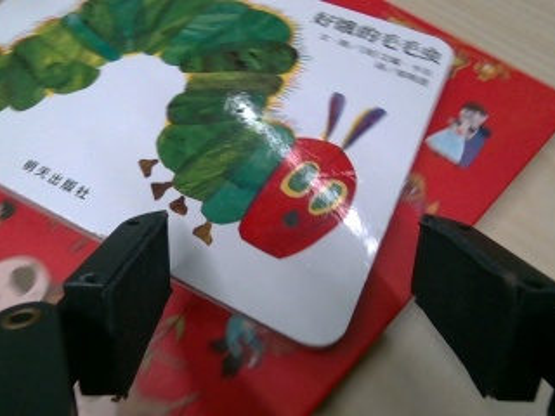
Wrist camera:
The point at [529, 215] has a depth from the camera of 140 millimeters.
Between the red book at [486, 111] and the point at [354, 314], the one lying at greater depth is the red book at [486, 111].
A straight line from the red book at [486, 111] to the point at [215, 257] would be 120 millimeters long.
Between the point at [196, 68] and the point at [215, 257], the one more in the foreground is the point at [215, 257].
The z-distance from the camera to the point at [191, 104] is 116 millimeters.
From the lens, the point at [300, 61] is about 138 millimeters away.
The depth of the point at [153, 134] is 108 millimeters.
